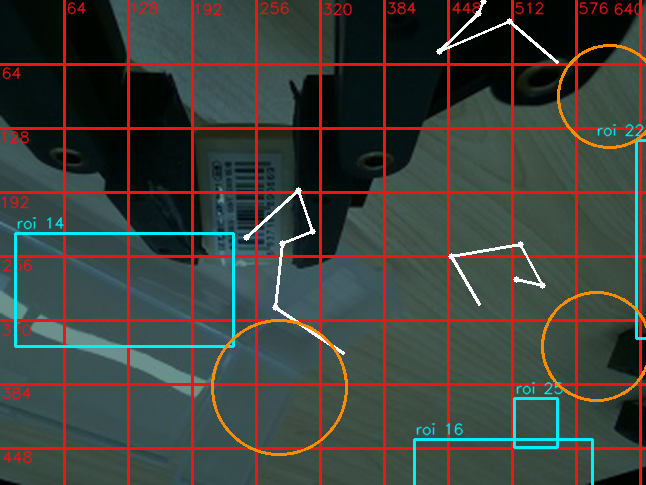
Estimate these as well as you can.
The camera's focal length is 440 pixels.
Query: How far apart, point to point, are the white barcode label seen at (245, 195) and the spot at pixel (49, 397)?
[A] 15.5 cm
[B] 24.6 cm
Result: A
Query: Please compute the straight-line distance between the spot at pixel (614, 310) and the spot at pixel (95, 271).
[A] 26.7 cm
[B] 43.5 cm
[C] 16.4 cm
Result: A
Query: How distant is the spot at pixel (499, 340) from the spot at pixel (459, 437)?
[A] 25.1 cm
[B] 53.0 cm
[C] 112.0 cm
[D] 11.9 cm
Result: D
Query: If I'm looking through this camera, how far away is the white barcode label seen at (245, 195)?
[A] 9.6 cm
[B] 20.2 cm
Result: A
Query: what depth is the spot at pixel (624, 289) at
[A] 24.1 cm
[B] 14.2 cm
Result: A
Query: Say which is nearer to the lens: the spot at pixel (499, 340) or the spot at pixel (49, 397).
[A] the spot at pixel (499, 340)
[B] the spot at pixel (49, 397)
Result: B
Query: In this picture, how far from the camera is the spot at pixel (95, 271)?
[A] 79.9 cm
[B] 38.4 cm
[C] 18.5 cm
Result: C
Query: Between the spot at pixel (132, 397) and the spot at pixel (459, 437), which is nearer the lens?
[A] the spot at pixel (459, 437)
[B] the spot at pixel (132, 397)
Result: B
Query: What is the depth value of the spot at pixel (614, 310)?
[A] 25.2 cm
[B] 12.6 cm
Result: A
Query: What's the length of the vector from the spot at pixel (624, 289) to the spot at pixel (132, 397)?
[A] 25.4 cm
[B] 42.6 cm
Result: A
